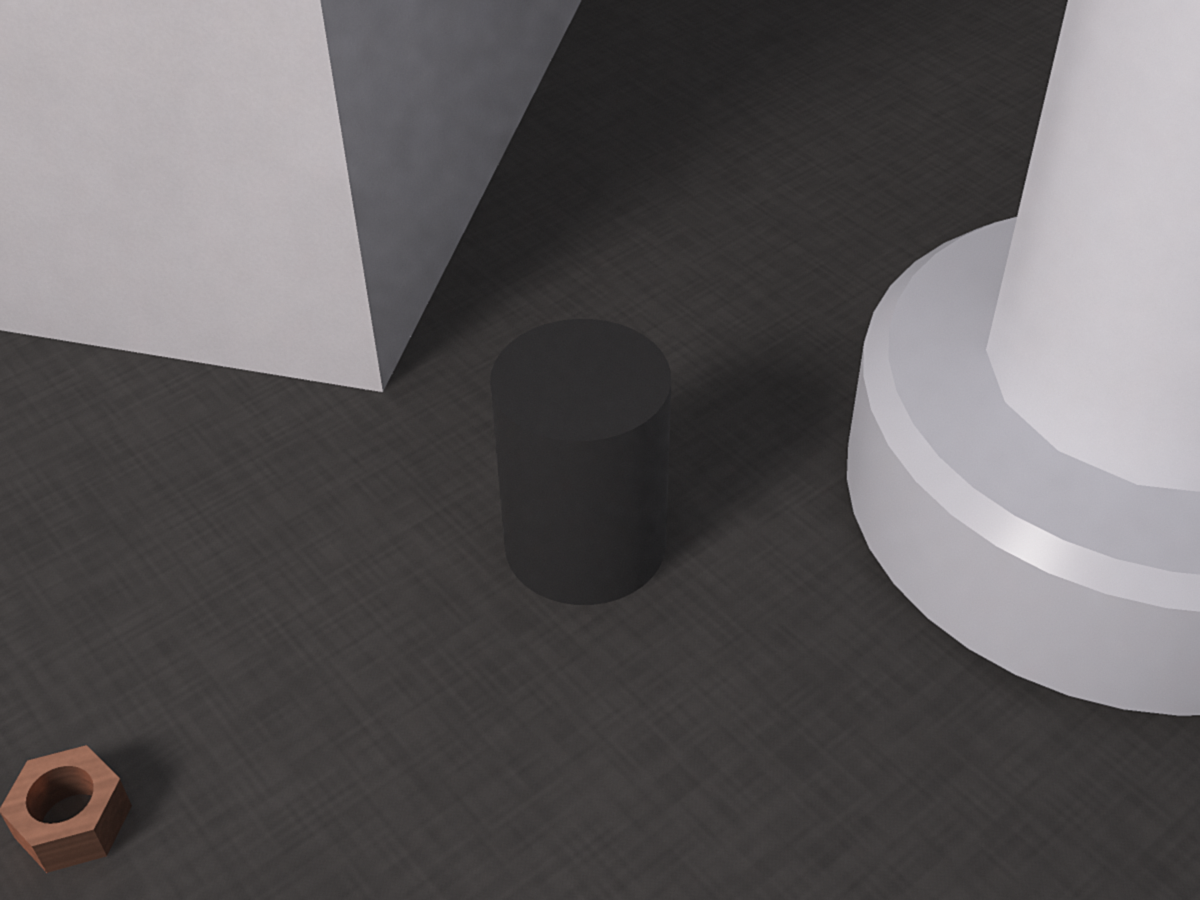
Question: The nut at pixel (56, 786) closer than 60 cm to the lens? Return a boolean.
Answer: True

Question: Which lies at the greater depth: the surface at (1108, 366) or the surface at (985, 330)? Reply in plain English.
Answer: Farther: the surface at (985, 330)

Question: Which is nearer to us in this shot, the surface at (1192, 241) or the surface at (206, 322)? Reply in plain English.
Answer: The surface at (1192, 241) is in front.

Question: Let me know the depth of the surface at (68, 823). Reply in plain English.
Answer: I'd say 22.6 cm.

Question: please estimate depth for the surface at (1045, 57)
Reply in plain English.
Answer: 39.9 cm from the camera.

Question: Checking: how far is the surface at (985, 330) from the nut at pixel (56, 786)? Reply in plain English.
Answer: It's about 17.8 cm.

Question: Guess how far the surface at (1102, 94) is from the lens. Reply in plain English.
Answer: Roughly 20.6 cm from the viewpoint.

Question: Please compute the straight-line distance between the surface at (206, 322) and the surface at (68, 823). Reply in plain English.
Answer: It's about 11.6 cm.

